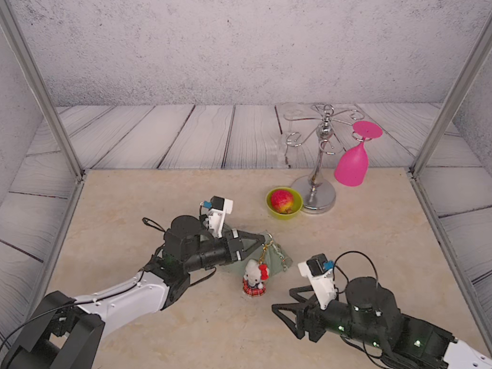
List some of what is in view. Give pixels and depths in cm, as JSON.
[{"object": "green bowl", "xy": [284, 203], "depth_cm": 106.8}, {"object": "red apple", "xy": [282, 200], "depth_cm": 107.7}, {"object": "silver glass rack stand", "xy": [315, 193], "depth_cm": 114.6}, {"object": "pink wine glass", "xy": [350, 168], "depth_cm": 99.1}]
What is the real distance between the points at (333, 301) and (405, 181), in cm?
74.0
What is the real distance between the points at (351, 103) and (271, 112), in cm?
23.8
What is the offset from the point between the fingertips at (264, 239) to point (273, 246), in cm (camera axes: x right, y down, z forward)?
2.1, 1.8, 1.6
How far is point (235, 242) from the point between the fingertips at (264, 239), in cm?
7.8
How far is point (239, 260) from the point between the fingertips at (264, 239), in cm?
8.4
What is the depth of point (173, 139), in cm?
117.6
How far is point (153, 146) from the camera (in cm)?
120.0
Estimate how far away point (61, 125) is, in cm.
112.1
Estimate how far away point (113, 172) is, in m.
1.251
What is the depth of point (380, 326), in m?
0.561
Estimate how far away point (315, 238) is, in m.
1.056
